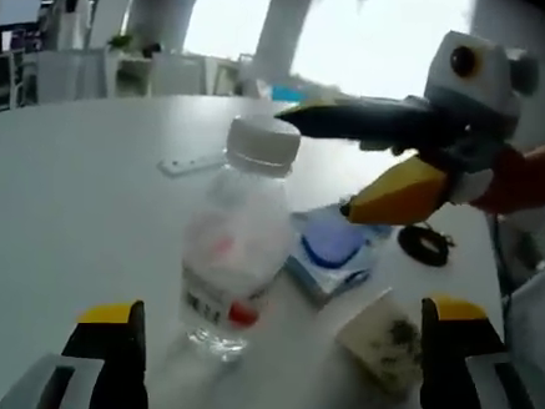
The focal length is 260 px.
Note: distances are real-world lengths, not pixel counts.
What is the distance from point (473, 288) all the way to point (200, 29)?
4.380 m

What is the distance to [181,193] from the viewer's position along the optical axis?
1.226 ft

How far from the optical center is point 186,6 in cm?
328.8

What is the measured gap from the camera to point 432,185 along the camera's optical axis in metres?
0.107

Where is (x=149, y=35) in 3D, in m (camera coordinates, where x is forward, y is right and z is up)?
(3.827, -2.348, 3.136)

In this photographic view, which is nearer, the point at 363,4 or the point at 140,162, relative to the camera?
the point at 140,162

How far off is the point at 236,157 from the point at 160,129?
560 millimetres

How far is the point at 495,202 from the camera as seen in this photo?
166mm

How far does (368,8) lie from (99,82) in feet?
8.331

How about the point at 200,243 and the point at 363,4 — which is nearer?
the point at 200,243

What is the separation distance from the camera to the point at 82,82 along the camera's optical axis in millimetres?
1011

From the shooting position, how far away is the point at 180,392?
0.489 ft

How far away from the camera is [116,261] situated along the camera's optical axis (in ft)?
0.767

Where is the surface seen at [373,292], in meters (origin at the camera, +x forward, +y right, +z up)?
(0.296, 0.123, -0.109)

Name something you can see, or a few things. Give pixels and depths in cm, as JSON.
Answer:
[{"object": "bottle", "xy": [225, 248], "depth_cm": 12.1}, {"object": "cap", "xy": [263, 144], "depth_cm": 10.6}, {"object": "pale strip", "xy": [191, 165], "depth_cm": 45.8}, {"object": "speckled block", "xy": [387, 326], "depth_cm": 18.0}]

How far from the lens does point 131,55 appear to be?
2692mm

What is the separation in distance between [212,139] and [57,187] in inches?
15.00
